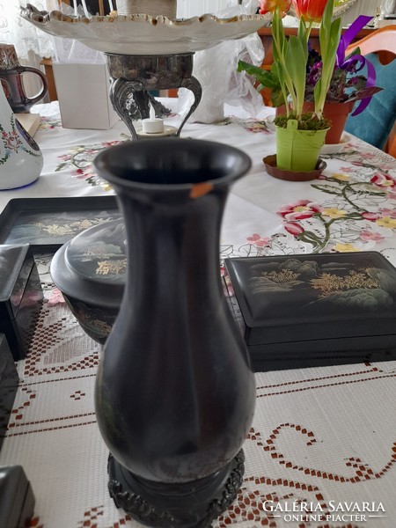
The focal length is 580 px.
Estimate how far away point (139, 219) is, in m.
0.406
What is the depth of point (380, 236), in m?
0.749
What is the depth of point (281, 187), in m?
0.871
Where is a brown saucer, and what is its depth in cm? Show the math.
Location: (292, 173)
Endpoints: (266, 167), (321, 172)
Span in pixels = √((321 - 266)² + (172 - 167)²) = 55 px
Actual span ≈ 8.5 cm
Distance = focal length · actual span / span in pixels = 580 · 8.5 / 55 = 89.6 cm
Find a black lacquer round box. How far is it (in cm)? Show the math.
Location: (93, 276)
Endpoints: (90, 336), (96, 225)
Span in pixels = √((96 - 90)² + (336 - 225)²) = 111 px
Actual span ≈ 10.4 cm
Distance = focal length · actual span / span in pixels = 580 · 10.4 / 111 = 54.3 cm
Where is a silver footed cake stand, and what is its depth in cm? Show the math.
Location: (146, 53)
Endpoints: (21, 16), (266, 25)
Span in pixels = √((266 - 21)² + (25 - 16)²) = 245 px
Actual span ≈ 31.7 cm
Distance = focal length · actual span / span in pixels = 580 · 31.7 / 245 = 75.0 cm
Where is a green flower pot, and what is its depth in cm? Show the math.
Location: (298, 147)
Endpoints: (276, 159), (327, 129)
Span in pixels = √((327 - 276)² + (159 - 129)²) = 59 px
Actual span ≈ 8.8 cm
Distance = focal length · actual span / span in pixels = 580 · 8.8 / 59 = 86.5 cm
